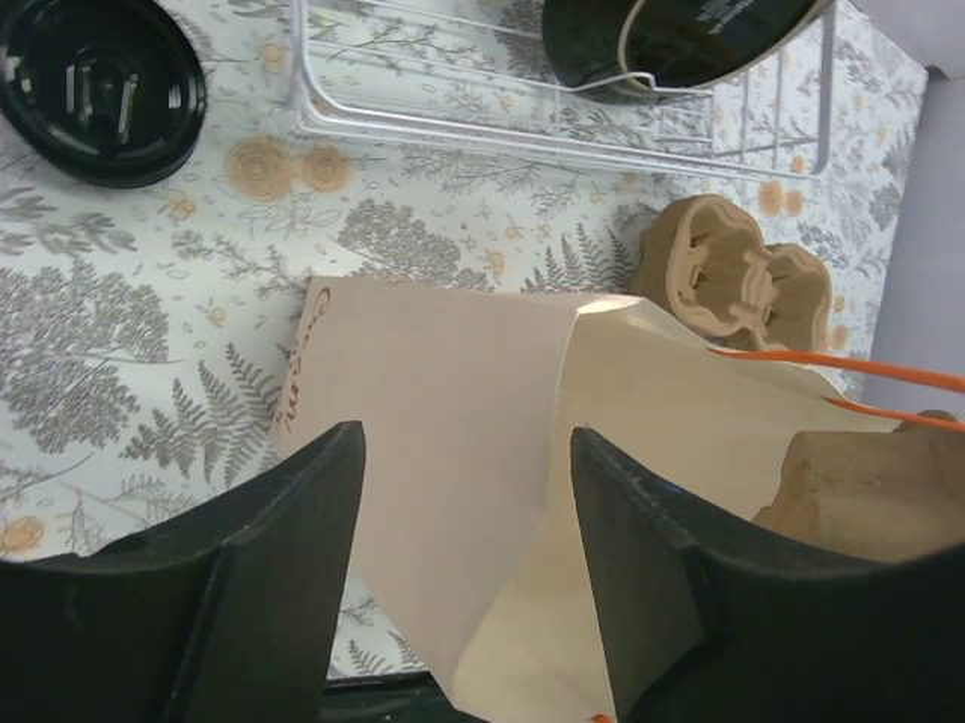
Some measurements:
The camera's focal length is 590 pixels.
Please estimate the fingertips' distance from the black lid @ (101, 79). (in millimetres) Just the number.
276
